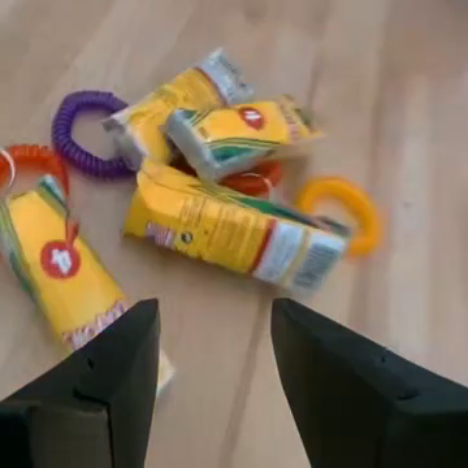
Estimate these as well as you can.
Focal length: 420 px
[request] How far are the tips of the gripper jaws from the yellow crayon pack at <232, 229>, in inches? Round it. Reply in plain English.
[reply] The yellow crayon pack at <232, 229> sits 3 in from the gripper's fingertips.
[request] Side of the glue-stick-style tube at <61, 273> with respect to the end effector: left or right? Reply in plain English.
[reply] Relative to the end effector, the glue-stick-style tube at <61, 273> falls on the left.
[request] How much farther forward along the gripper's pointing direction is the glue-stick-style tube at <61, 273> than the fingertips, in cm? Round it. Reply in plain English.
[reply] The gripper's remaining advance to be level with the glue-stick-style tube at <61, 273> is 4 cm.
